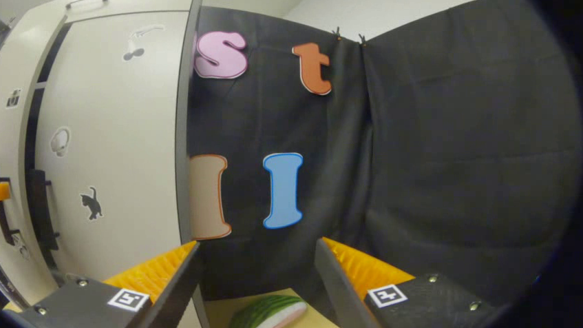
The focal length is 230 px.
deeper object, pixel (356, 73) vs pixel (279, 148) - Pixel (356, 73)
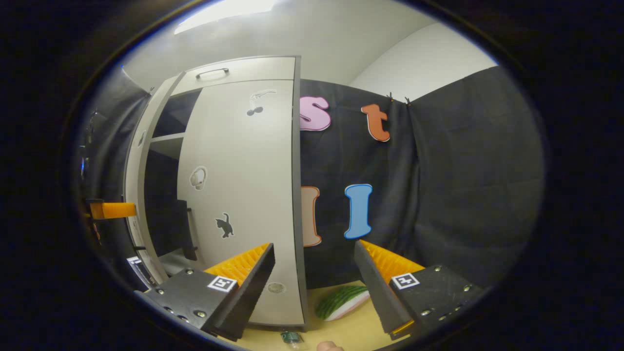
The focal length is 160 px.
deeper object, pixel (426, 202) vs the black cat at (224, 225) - Pixel (426, 202)
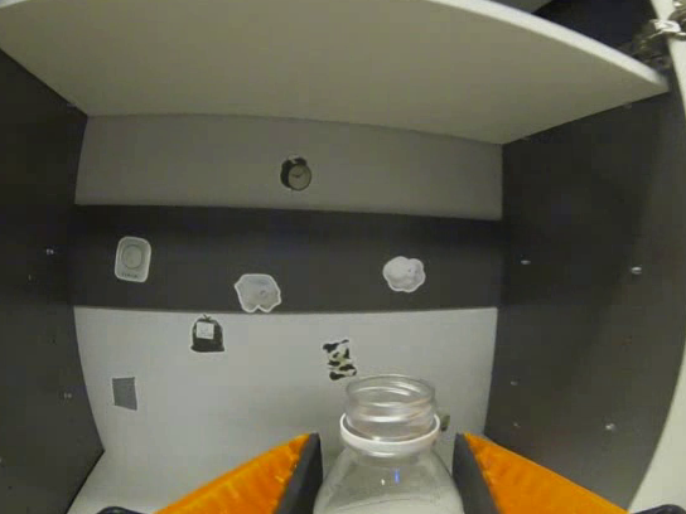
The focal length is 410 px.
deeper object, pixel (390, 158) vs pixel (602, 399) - Pixel (390, 158)
